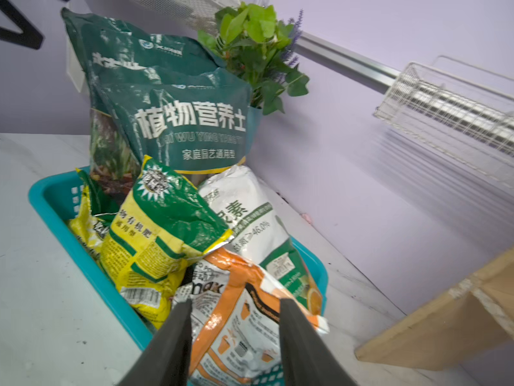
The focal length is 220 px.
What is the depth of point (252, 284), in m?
0.189
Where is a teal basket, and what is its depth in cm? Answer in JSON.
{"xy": [56, 192], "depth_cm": 26.8}
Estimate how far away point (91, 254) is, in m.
0.240
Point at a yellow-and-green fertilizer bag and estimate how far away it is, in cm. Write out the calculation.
Pixel: (165, 229)
Opposite edges: (115, 286), (195, 188)
Apparent size = √((195 − 115)² + (286 − 188)²) = 127 px
Actual size ≈ 11.1 cm
Depth = focal length × actual size ÷ apparent size = 220 × 11.1 ÷ 127 = 19.2 cm
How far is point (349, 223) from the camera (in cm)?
55.3
